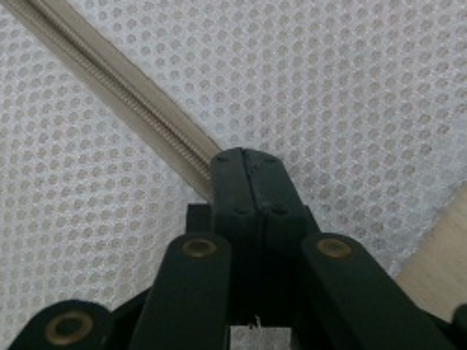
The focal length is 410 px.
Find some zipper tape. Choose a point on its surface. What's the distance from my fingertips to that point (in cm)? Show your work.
Where the fingertips would meet: pixel (239, 183), depth ≈ 11.2 cm
Zipper tape: pixel (93, 56), depth ≈ 12.3 cm
Forward = object depth - fingertip depth = 12.3 - 11.2 = 1.1 cm
Right of the fingertips ≈ -4.3 cm
Down from the fingertips ≈ -3.8 cm
Total distance = √(forward² + right² + down²) = √(1.1² + (-4.3)² + (-3.8)²) = 5.8 cm
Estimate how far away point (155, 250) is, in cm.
11.1
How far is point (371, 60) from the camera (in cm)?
10.9
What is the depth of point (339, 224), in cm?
9.8
